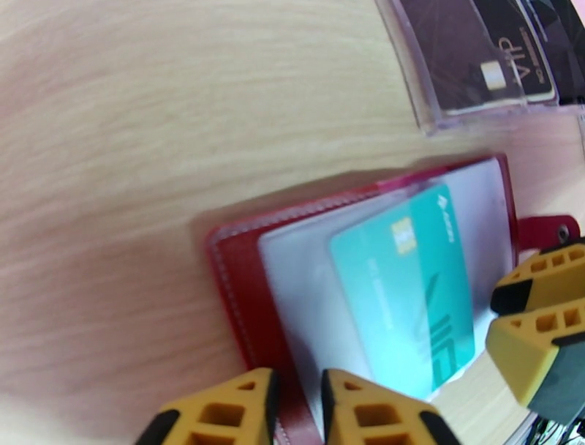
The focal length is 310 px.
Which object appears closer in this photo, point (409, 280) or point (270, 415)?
point (270, 415)

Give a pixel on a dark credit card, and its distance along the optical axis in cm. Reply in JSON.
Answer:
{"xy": [483, 65], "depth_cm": 8.8}

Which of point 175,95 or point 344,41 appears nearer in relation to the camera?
point 175,95

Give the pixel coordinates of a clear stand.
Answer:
[431,116]

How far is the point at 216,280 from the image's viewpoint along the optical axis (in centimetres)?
8.8

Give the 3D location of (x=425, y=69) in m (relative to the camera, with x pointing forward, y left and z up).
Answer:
(0.105, -0.054, 0.066)

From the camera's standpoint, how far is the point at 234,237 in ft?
0.289

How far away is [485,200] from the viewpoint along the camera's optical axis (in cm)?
12.4

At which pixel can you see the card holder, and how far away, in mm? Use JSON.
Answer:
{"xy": [235, 292], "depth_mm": 88}

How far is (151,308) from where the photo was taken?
0.265 ft

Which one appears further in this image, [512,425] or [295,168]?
[512,425]

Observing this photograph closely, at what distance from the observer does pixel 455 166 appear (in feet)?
0.400

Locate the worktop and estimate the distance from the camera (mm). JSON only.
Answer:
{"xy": [145, 147], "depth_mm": 78}

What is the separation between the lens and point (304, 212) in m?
0.095

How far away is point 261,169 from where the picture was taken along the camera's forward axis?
3.61 inches

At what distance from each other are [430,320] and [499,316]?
54 millimetres

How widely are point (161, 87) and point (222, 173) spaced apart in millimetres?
34

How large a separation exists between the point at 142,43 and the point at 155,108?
25 millimetres

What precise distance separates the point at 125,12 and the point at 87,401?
132 mm

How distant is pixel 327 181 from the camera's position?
100 millimetres

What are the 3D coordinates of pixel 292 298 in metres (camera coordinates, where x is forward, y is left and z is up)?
(0.091, 0.001, -0.021)
